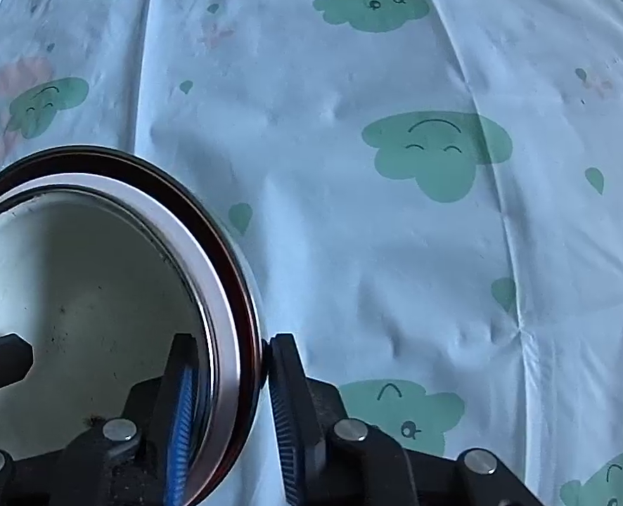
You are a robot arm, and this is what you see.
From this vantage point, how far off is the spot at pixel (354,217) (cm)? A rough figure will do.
It's about 18 cm away.
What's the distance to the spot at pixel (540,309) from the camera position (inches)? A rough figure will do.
It's roughly 7 in from the lens.
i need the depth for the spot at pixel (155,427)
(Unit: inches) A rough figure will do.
3 in.
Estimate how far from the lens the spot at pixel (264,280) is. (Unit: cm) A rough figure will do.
Close to 18 cm.
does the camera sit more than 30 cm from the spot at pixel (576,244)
no
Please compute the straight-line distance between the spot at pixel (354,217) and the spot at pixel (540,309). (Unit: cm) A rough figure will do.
Approximately 9 cm.
